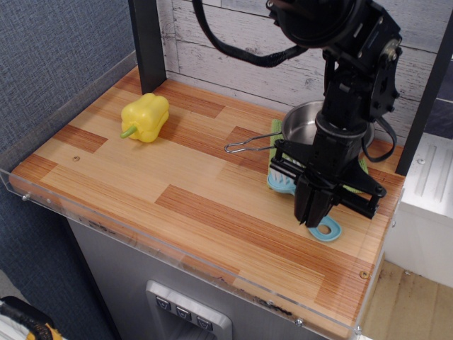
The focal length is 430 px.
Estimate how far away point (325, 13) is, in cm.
22.3
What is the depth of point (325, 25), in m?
0.225
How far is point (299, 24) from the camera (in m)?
0.234
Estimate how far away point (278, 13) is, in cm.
23.6
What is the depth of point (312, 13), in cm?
21.6
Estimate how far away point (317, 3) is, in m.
0.214
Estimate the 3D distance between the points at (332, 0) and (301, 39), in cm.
2.6
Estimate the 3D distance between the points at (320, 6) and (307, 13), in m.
0.010
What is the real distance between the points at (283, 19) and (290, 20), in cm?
0.5
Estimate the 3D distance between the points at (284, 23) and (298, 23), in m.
0.008
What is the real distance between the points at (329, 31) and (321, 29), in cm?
0.5
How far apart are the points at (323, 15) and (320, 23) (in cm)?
0.4
